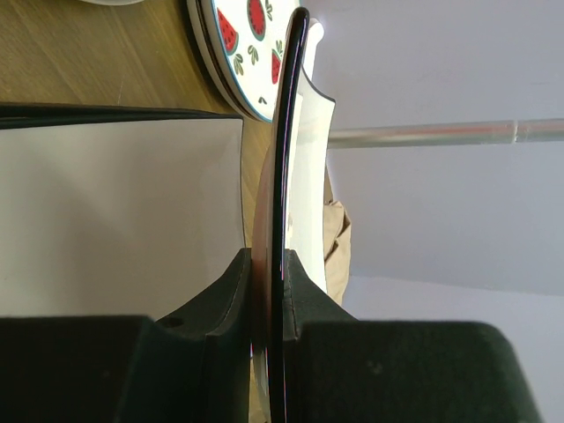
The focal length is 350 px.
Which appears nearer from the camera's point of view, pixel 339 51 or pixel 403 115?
pixel 339 51

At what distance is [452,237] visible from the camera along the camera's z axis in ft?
2.432

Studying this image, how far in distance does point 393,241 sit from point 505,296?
1.012ft

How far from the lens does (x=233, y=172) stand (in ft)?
1.046

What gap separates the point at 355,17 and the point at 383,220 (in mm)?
422

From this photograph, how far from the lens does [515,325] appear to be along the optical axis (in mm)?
773

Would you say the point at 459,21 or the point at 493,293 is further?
the point at 493,293

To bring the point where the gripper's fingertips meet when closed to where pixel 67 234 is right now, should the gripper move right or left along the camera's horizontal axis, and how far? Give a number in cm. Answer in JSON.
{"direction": "left", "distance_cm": 10.2}

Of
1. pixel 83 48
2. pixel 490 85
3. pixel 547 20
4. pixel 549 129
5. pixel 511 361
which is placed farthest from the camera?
pixel 490 85

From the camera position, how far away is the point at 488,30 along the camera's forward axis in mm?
441

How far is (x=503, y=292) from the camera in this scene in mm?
826

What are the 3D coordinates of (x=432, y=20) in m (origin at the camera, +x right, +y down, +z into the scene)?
(0.195, -0.257, 0.449)

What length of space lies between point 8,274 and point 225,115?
19.8 cm

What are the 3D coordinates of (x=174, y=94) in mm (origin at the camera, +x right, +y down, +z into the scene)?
(-80, -88, 249)

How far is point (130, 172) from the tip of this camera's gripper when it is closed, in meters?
0.112

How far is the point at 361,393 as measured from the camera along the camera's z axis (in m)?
0.029

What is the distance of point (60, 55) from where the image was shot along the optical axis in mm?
170

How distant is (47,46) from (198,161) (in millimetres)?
119

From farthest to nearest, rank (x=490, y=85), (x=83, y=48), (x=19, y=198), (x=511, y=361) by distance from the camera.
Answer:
(x=490, y=85) → (x=83, y=48) → (x=19, y=198) → (x=511, y=361)

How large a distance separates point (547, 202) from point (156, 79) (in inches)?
26.59

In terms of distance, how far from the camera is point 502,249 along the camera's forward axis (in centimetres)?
72.8

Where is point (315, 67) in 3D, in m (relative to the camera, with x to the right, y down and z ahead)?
(0.049, -0.232, 0.537)

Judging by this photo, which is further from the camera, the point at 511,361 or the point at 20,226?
the point at 20,226

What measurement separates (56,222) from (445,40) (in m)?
0.504

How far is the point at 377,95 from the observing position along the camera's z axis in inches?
21.48

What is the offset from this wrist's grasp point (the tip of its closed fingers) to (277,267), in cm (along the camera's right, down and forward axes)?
(0.4, -0.5, -5.6)

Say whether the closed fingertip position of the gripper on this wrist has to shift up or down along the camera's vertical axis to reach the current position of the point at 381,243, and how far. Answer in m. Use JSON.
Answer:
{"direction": "down", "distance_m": 0.048}
